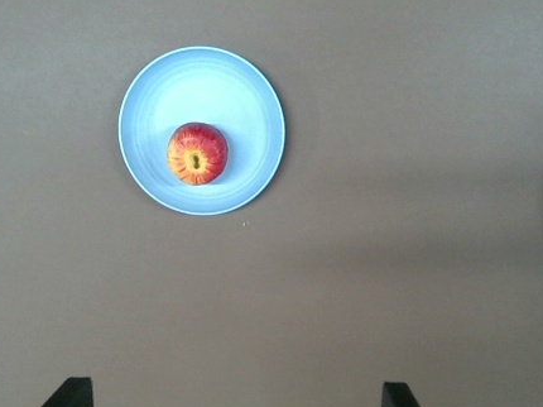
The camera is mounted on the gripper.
**Need depth of the surface at (38, 281) from the camera. In inches, please. Format: JSON**
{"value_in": 25.6}

**Camera-to-surface at (402, 240) range? In inches, please. Format: JSON**
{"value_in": 25.0}

**Distance between the surface at (38, 281) and the surface at (131, 353) please
In inches, please. Format: JSON**
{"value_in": 6.3}

